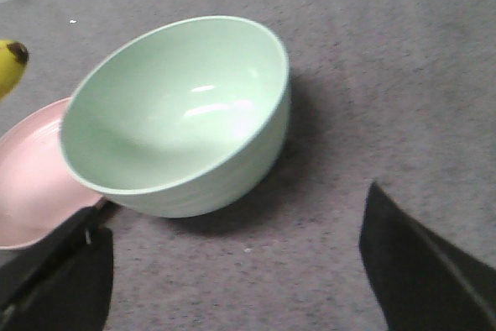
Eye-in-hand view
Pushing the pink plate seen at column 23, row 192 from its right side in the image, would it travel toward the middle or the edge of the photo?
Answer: the edge
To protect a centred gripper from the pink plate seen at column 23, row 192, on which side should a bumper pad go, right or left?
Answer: left
